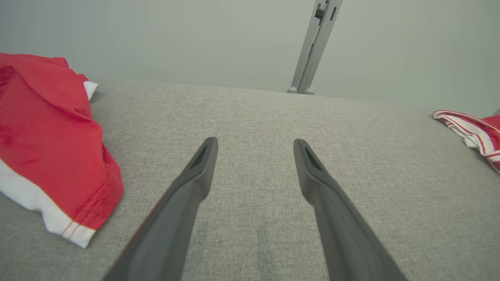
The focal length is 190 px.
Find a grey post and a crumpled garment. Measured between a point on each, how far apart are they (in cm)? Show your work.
Grey post: at (315, 47), depth: about 58.9 cm
Crumpled garment: at (50, 148), depth: about 14.9 cm
Gap in the image plane: about 46.3 cm
Depth gap = 58.9 - 14.9 = 44.0 cm
Distance = sqrt(gap in the image plane^2 + depth gap^2) = sqrt(46.3^2 + 44.0^2) = 63.9 cm
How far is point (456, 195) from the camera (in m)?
0.205
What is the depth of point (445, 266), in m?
0.145
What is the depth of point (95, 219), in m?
0.129
